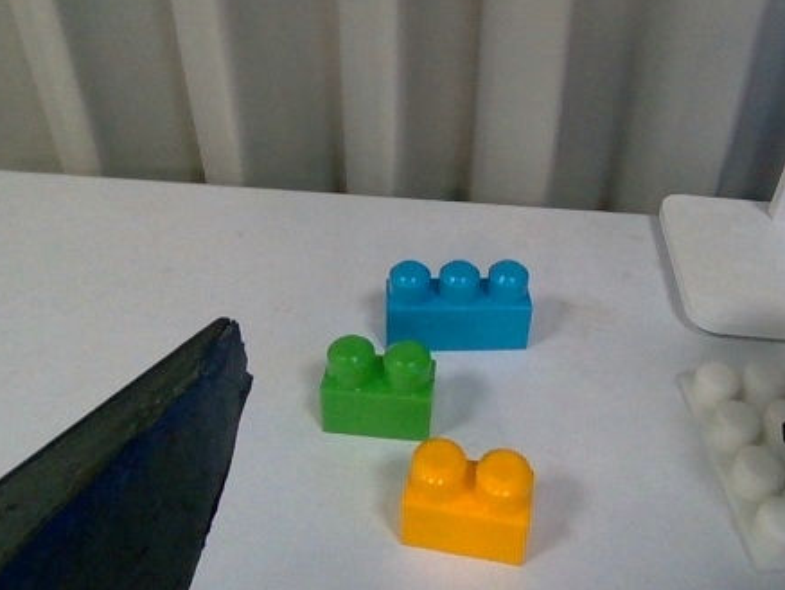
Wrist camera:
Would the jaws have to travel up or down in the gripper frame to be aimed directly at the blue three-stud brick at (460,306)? down
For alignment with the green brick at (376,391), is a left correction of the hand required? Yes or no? Yes.
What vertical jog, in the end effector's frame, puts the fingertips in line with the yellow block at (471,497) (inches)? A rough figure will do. down by 9
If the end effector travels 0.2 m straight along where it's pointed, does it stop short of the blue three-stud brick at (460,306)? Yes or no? Yes.
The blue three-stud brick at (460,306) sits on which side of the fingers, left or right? left
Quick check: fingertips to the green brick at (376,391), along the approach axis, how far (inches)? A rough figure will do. 9
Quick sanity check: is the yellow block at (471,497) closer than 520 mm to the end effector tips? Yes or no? Yes.
